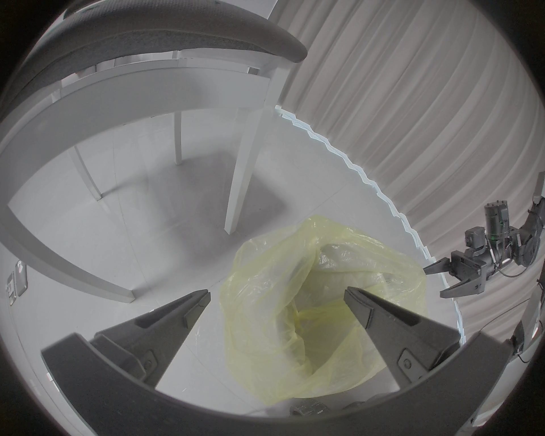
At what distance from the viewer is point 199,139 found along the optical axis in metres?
0.645

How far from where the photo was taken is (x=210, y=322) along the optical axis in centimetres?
28.9

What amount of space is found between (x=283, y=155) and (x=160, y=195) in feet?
2.186

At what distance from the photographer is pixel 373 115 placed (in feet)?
2.849

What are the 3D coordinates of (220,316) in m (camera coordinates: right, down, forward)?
(-0.128, 0.236, 0.306)

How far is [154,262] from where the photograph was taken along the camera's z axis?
312mm

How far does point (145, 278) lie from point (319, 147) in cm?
133.1

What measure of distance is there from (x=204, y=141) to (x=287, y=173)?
45.9 centimetres

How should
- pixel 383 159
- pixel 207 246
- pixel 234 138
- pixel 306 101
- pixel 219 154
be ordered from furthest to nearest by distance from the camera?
pixel 306 101 > pixel 383 159 > pixel 234 138 > pixel 219 154 > pixel 207 246

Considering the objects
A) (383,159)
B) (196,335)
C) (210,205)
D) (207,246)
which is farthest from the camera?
(383,159)

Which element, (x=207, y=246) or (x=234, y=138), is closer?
(x=207, y=246)

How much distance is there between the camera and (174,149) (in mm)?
452

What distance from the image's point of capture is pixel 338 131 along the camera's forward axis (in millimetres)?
1124

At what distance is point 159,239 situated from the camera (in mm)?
349

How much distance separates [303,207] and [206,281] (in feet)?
1.509

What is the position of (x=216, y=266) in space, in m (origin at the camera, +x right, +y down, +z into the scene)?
(-0.152, 0.129, 0.371)

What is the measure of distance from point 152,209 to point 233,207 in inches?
11.52

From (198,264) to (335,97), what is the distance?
1.509 meters

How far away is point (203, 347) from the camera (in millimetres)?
248

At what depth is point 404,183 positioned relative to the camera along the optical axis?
90.9cm

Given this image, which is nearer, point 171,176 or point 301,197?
point 171,176

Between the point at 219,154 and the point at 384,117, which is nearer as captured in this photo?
the point at 219,154

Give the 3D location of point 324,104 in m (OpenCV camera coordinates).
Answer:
(0.466, -1.044, 1.082)
